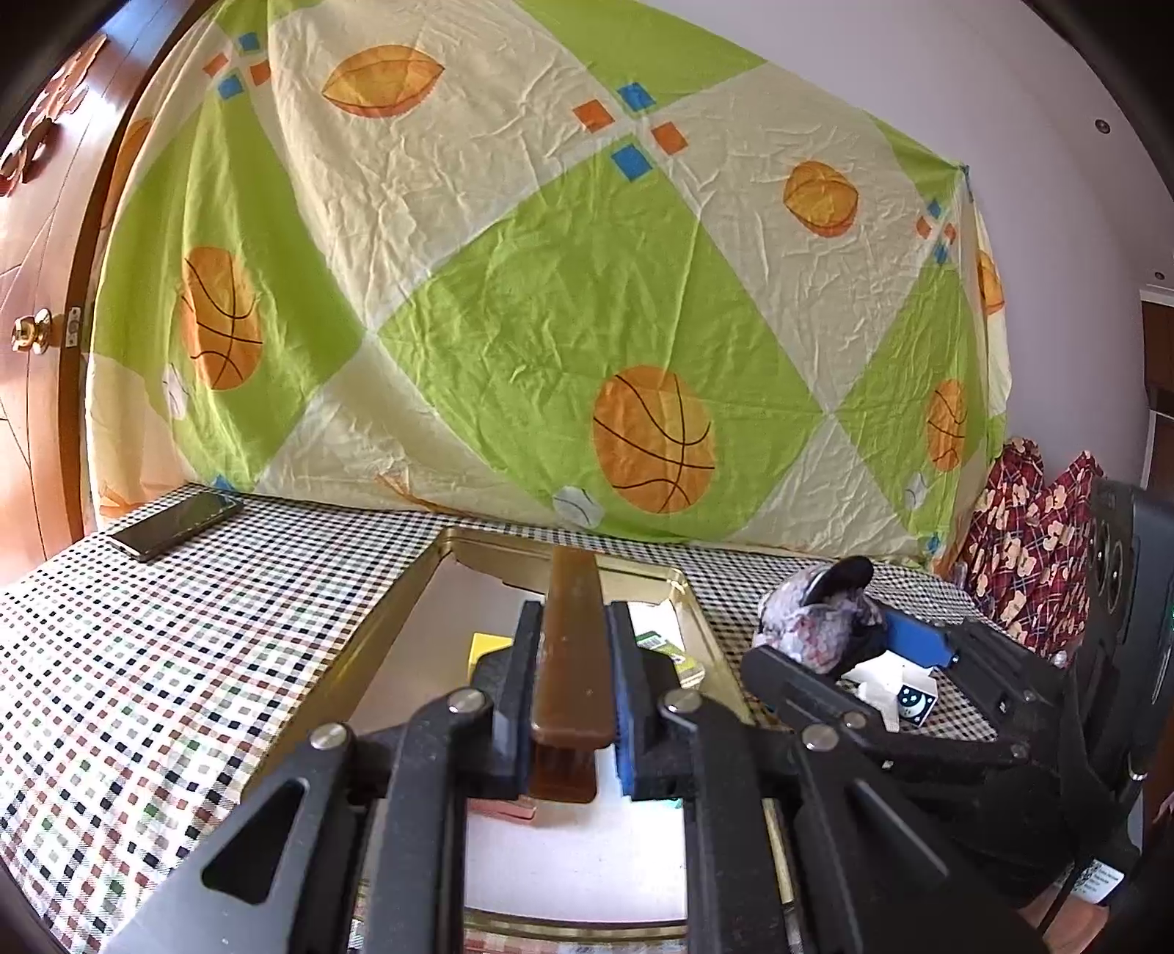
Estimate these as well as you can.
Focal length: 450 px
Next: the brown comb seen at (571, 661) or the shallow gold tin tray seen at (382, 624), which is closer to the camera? The brown comb is the nearer one.
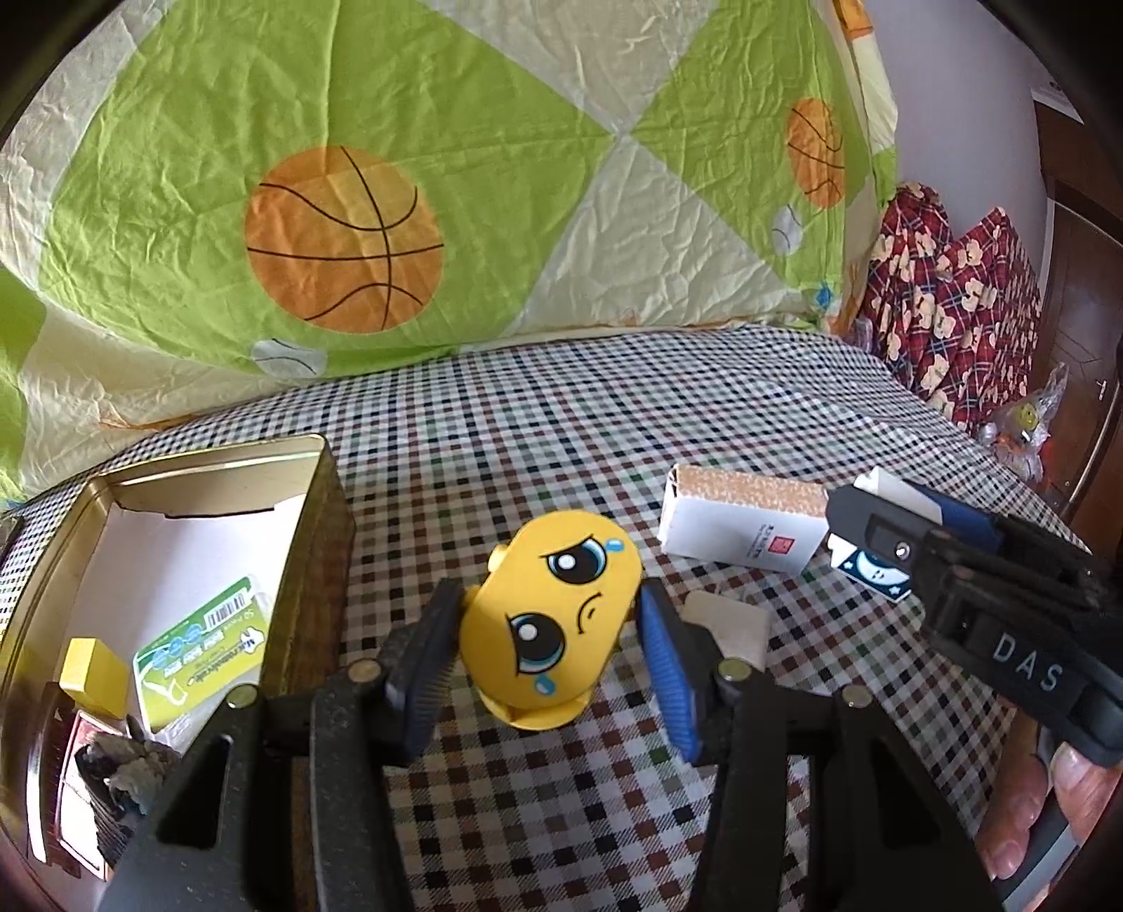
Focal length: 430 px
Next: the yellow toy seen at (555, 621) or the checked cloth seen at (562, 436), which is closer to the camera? The yellow toy is the nearer one.
